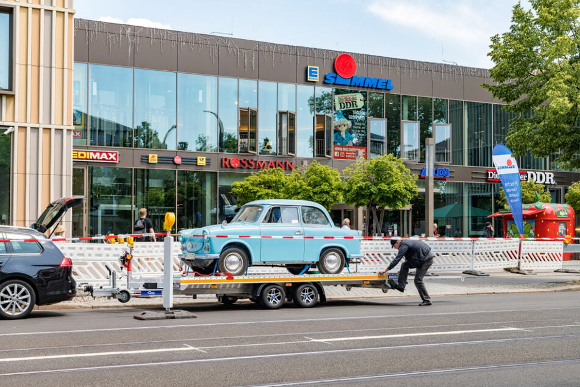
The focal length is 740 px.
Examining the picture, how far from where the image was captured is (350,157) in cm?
4047

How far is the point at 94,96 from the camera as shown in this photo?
34.1 meters

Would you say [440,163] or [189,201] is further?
[440,163]

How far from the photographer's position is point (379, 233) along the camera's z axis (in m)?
33.6

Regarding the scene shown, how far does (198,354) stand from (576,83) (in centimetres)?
1797

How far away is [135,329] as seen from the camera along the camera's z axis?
1149 cm

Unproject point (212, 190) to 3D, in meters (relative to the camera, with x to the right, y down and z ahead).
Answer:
(-3.88, -0.14, 37.06)

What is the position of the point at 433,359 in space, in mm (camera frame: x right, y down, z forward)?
(1718, 1984, 8875)

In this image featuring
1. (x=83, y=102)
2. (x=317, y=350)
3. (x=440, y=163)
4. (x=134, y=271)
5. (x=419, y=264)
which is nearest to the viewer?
(x=317, y=350)

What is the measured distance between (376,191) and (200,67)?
36.3 feet

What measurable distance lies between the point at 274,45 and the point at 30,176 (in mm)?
19198

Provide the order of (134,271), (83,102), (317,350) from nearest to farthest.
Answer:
(317,350) → (134,271) → (83,102)

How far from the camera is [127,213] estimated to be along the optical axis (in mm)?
34750

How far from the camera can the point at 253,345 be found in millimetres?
9922

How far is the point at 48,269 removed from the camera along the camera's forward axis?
1323 cm

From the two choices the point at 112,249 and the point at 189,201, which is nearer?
the point at 112,249

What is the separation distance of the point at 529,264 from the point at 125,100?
19.5 m

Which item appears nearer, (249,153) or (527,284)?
(527,284)

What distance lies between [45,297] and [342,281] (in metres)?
5.94

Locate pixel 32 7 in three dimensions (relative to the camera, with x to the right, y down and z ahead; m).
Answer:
(-7.59, -5.47, 21.83)

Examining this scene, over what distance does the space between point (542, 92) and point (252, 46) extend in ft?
58.2

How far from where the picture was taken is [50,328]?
11.7 meters

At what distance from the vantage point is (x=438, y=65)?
43344 mm
